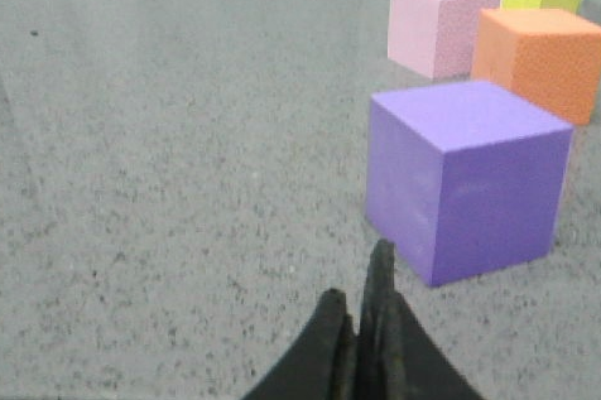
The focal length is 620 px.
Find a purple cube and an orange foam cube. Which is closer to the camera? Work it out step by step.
Purple cube: at (466, 159), depth ≈ 22.2 cm
Orange foam cube: at (542, 53), depth ≈ 36.8 cm
Compare the depths: 22.2 < 36.8
Closer to the camera: purple cube
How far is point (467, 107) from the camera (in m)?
0.254
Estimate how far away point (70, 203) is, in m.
0.289
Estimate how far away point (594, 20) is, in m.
0.672
